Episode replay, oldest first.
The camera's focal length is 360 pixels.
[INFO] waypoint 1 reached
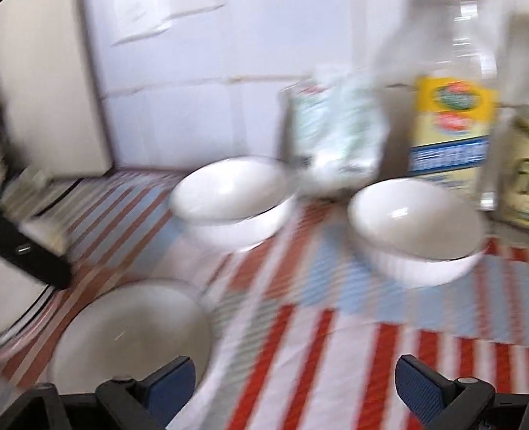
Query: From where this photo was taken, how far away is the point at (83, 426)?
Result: Close to 7.6 centimetres.
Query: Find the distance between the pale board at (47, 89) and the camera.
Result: The pale board at (47, 89) sits about 49.1 centimetres away.
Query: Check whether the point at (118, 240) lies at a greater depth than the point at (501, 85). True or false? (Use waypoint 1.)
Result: true
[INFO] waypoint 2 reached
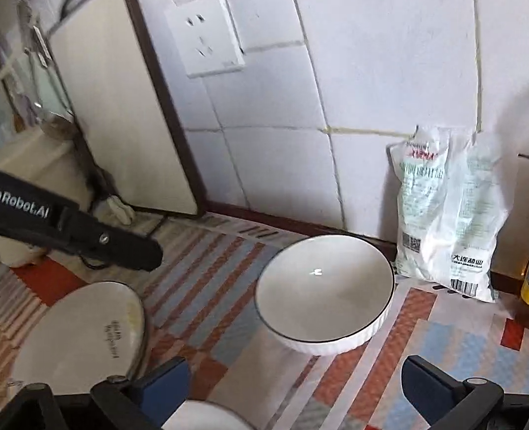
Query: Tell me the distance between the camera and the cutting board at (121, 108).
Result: I'd estimate 49.2 centimetres.
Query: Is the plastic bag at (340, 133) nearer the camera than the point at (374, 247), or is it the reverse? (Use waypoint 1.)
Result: The point at (374, 247) is closest.
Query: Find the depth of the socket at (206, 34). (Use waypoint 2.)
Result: Approximately 36.3 centimetres.
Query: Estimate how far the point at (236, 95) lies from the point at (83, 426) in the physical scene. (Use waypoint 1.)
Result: Somewhere around 41.8 centimetres.
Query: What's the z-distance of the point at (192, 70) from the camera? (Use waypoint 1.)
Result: Roughly 44.1 centimetres.
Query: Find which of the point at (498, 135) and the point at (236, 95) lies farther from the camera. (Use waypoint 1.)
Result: The point at (236, 95) is the more distant one.
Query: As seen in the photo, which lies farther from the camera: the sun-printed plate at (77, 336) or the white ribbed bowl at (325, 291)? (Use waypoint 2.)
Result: the sun-printed plate
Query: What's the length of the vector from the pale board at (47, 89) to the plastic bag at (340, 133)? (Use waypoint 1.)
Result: Roughly 45.3 centimetres in a straight line.
